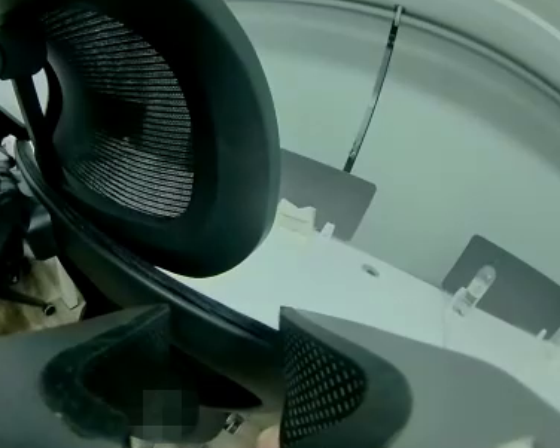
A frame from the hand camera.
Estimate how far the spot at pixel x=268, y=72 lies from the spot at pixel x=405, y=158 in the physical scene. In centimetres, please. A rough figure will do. around 77 cm
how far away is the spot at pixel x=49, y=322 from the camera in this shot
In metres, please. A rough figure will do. around 0.70 m
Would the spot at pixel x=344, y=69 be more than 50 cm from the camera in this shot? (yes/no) yes
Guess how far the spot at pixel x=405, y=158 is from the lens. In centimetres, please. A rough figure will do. around 98 cm
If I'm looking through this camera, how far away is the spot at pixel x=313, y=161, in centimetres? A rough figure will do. around 80 cm
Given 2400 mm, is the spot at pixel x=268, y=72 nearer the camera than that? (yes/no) yes
